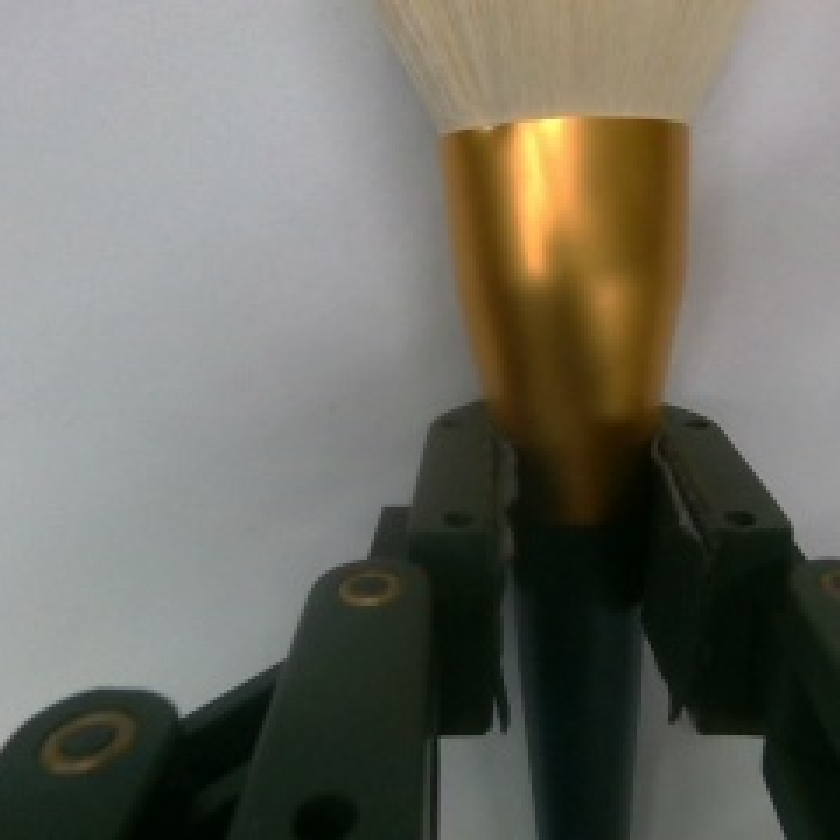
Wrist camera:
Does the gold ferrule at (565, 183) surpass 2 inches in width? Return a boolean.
false
